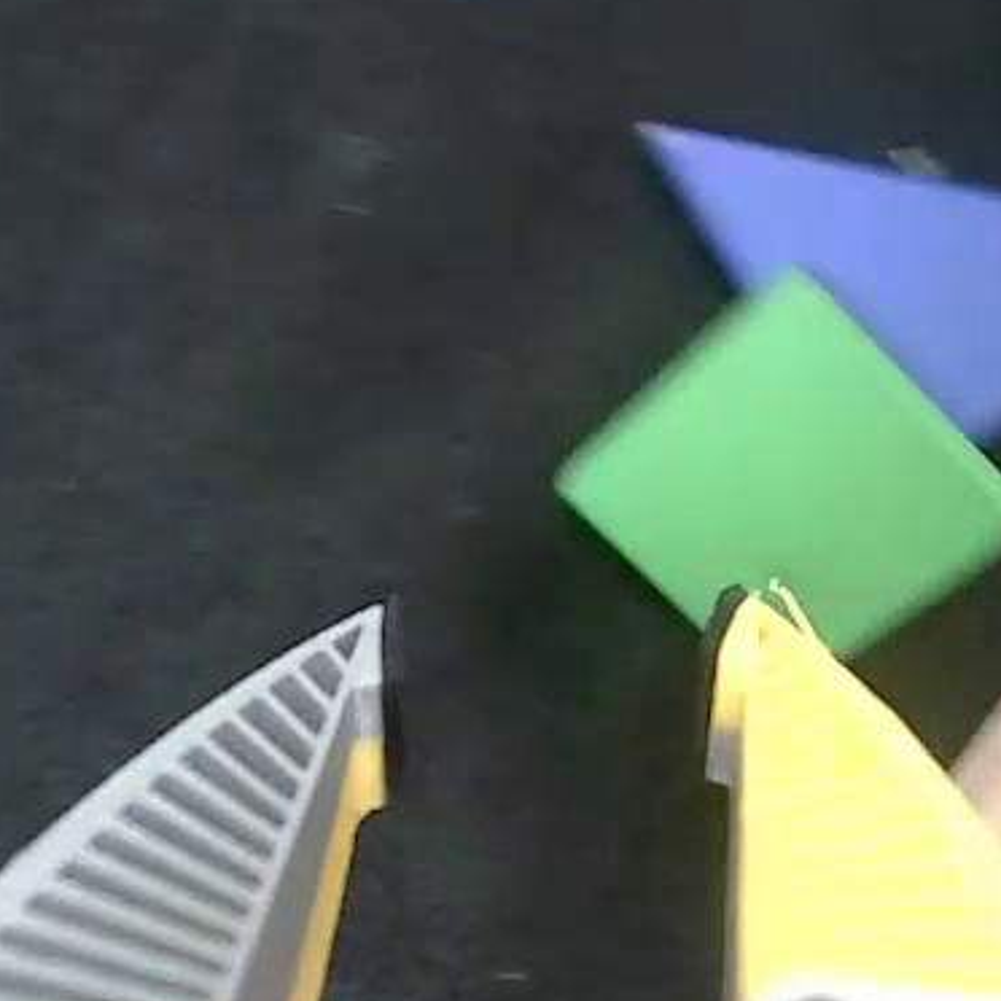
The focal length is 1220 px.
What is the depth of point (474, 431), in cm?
14.2
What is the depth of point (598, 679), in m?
0.15
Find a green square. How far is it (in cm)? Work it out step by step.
Pixel: (779, 456)
Edges: (667, 366), (909, 616)
Size in the image = √((909 − 667)² + (616 − 366)²) = 348 px
Real size ≈ 3.8 cm
Depth = focal length × real size / size in the image = 1220 × 3.8 / 348 = 13.3 cm
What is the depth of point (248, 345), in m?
0.14
